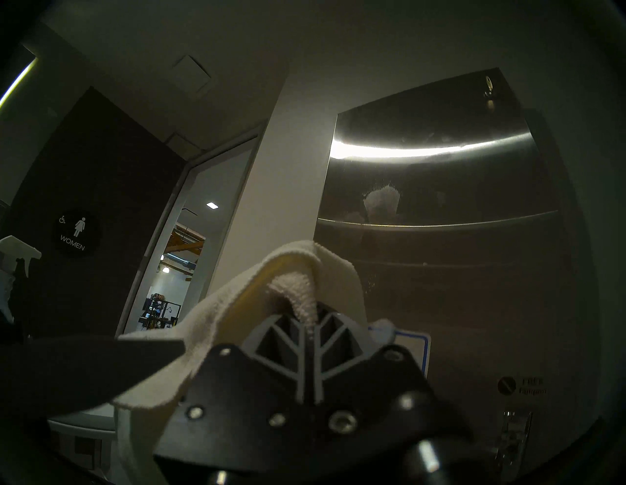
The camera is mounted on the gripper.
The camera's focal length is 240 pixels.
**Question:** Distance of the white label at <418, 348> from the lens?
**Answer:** 0.222 metres.

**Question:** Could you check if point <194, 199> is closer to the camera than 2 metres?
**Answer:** No.

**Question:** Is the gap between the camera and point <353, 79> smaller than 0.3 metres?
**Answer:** No.

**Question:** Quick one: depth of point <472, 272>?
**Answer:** 0.224 metres.

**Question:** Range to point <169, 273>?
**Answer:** 4.959 metres.

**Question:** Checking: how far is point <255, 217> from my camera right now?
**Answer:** 0.556 metres.

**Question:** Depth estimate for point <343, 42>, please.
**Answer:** 0.748 metres.

